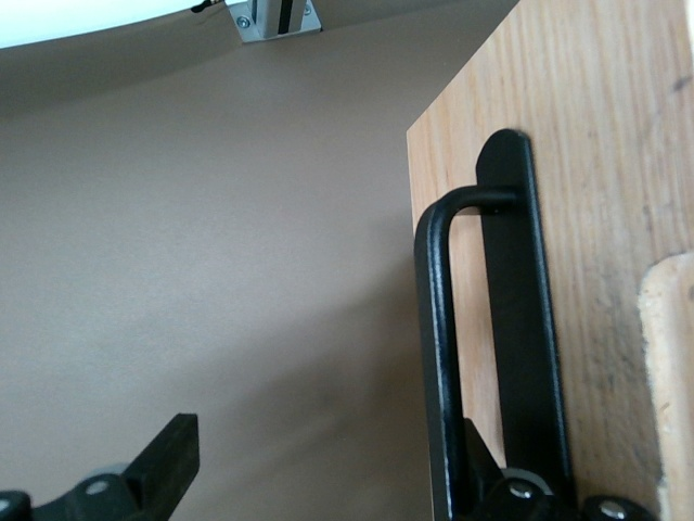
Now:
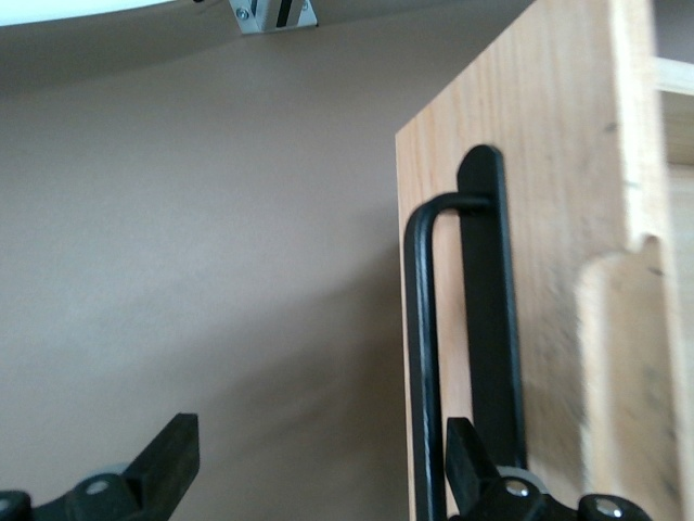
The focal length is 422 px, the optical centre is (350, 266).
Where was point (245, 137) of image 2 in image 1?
[248, 148]
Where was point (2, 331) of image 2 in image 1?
[1, 358]
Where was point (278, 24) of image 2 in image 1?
[279, 30]
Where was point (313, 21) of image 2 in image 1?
[317, 25]
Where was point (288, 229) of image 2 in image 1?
[296, 242]
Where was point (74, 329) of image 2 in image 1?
[74, 354]
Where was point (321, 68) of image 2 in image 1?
[326, 74]
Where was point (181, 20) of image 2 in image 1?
[180, 32]
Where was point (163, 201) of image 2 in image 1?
[164, 218]
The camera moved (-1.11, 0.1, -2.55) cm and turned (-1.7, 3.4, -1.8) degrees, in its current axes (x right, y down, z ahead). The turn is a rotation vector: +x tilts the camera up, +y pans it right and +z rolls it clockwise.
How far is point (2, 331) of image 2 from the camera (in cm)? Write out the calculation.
Match in image 1: (1, 358)
Lens distortion: small
Corrected for the turn = (1, 358) rotated by (1.7, -3.4, 1.8) degrees = (-44, 338)
Parallax in x = -44 - 2 = -46 px
Pixels from centre = -44 - 350 = -394 px
Depth = (focal length * move right - pixels from centre * move ahead) / parallax = (422 * (-1.11) - (-394) * (-2.55)) / (-46) = (-468.42 - 1004.7) / (-46) = -1473.12 / (-46) = 32.0 cm
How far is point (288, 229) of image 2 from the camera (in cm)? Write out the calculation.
Match in image 1: (296, 242)
Lens distortion: small
Corrected for the turn = (296, 242) rotated by (1.7, -3.4, 1.8) degrees = (271, 227)
Parallax in x = 271 - 288 = -17 px
Pixels from centre = 271 - 350 = -79 px
Depth = (focal length * move right - pixels from centre * move ahead) / parallax = (422 * (-1.11) - (-79) * (-2.55)) / (-17) = (-468.42 - 201.45) / (-17) = -669.87 / (-17) = 39.4 cm
